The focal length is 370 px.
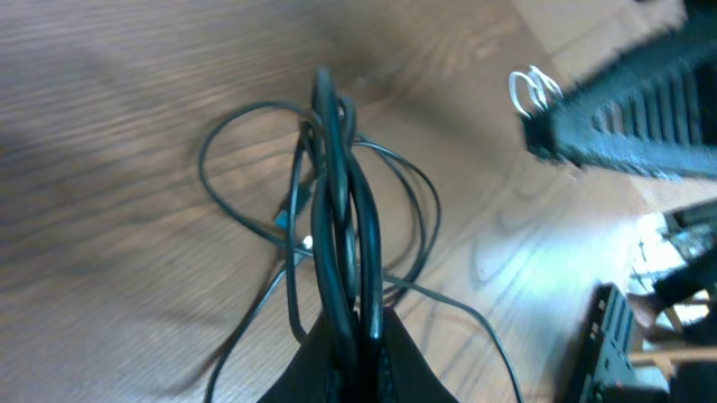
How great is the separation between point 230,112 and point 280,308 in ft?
0.551

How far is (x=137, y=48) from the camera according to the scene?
28.3 cm

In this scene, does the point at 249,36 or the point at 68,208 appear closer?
the point at 68,208

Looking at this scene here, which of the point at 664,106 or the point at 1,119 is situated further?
the point at 1,119

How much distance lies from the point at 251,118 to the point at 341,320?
0.909ft

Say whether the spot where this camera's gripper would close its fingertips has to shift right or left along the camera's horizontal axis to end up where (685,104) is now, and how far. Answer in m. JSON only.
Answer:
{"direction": "right", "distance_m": 0.122}

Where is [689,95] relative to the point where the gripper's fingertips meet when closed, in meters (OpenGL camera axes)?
(0.123, 0.073, -0.039)

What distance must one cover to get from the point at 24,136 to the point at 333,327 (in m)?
0.261

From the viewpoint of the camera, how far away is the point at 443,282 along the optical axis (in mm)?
374

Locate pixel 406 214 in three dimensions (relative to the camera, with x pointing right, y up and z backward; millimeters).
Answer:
(47, -13, -379)

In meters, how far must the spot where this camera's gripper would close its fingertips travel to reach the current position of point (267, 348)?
0.190

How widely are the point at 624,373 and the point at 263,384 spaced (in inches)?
17.29

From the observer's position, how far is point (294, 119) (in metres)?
0.342

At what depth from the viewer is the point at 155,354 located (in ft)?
0.728

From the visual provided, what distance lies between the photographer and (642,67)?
0.437ft

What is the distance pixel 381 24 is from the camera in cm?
47.5

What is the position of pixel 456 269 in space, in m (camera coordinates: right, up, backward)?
(0.103, -0.073, -0.392)

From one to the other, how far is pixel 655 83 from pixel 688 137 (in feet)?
0.079

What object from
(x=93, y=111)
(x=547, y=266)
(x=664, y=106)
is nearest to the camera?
(x=664, y=106)

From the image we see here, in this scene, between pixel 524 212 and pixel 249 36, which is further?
pixel 524 212

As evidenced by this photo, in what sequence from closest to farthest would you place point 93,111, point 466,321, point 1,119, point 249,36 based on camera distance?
point 1,119 < point 93,111 < point 249,36 < point 466,321

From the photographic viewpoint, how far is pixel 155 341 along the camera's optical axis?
0.735ft

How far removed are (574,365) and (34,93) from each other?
586 millimetres

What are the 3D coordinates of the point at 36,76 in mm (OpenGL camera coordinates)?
(-215, 83, -238)

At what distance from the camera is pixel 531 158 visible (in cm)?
57.1

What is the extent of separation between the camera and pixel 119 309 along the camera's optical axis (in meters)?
0.220

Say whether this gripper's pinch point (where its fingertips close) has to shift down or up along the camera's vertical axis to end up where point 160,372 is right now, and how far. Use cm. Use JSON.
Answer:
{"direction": "down", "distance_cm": 7.1}
